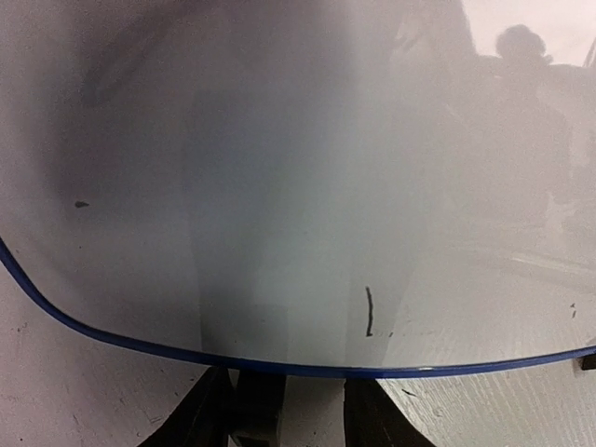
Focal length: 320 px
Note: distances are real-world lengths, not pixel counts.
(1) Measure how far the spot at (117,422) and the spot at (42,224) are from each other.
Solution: 8.6 cm
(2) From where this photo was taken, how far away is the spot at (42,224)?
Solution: 10.7 cm
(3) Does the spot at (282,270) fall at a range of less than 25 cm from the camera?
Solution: Yes
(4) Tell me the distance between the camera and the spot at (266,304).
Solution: 10.3 cm
